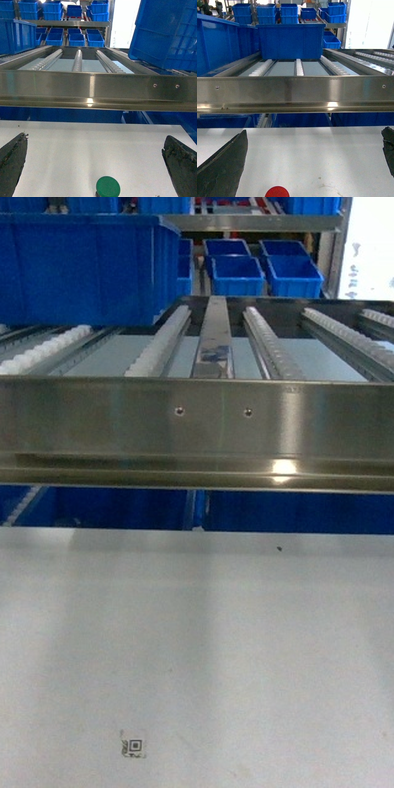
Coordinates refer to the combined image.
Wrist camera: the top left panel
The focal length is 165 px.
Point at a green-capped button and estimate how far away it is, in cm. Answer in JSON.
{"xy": [108, 186], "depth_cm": 26.5}
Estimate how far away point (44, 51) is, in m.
1.024
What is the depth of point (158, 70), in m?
0.496
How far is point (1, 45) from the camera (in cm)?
87.2
